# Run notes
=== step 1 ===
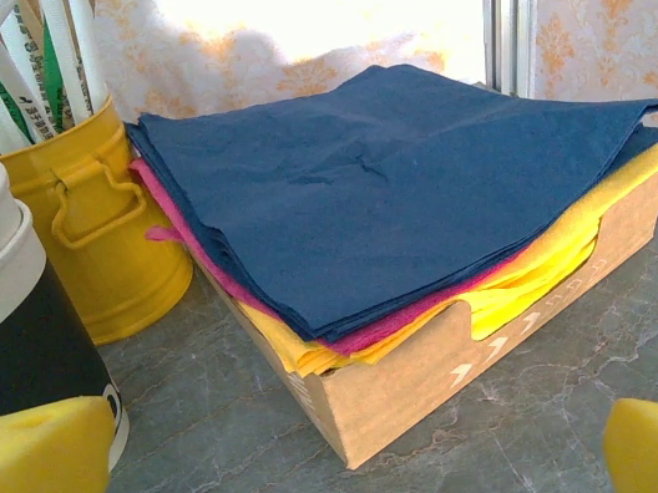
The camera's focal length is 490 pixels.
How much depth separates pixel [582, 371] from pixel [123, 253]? Depth difference is 57 mm.
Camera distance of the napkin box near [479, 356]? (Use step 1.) 200 mm, roughly.
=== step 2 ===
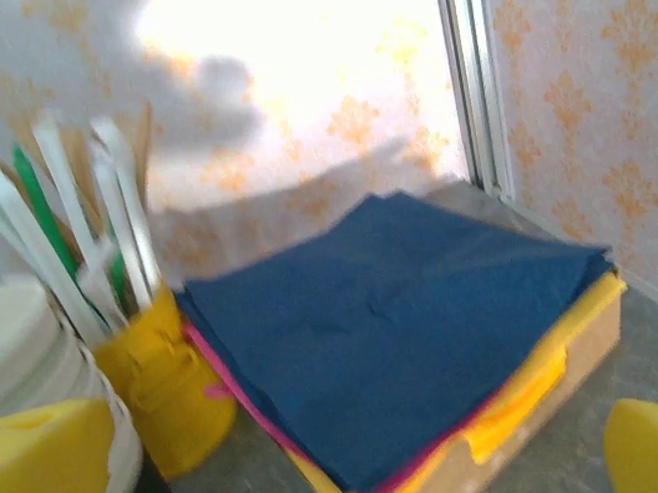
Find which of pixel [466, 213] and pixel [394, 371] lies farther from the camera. That's pixel [466, 213].
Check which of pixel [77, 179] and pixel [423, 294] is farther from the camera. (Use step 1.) That's pixel [77, 179].
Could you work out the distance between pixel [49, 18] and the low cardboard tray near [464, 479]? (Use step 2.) Somewhere around 465 mm.
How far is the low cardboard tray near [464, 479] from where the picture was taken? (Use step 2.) I'd estimate 239 mm.
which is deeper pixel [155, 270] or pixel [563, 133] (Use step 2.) pixel [563, 133]
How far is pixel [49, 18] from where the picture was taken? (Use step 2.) Roughly 416 mm from the viewpoint.
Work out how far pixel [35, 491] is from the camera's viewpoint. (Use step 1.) It's 76 mm away.
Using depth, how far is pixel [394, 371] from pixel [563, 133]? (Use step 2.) They're about 304 mm apart.
